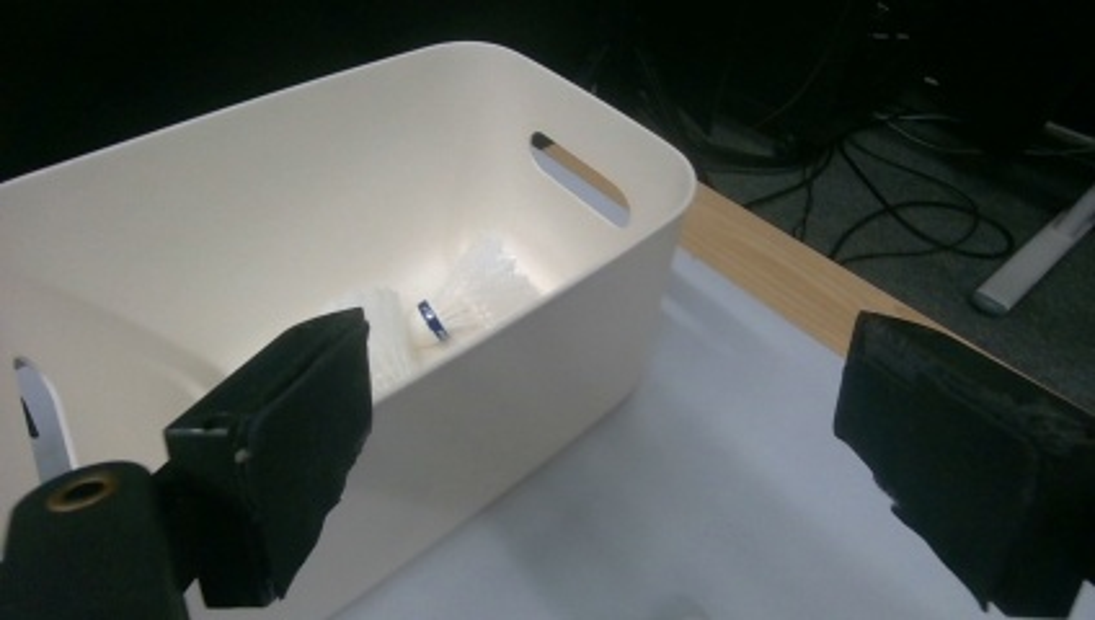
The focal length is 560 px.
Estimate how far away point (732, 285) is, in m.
0.393
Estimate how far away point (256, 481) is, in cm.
6.1
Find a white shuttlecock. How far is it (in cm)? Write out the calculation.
Location: (484, 290)
Edges: (412, 339), (515, 262)
Size in the image = √((515 - 412)² + (339 - 262)²) = 129 px
Actual size ≈ 8.3 cm
Distance from the camera = focal length · actual size / size in the image = 560 · 8.3 / 129 = 36.0 cm
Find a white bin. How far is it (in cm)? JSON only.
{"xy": [184, 238], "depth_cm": 28.0}
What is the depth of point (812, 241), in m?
1.365
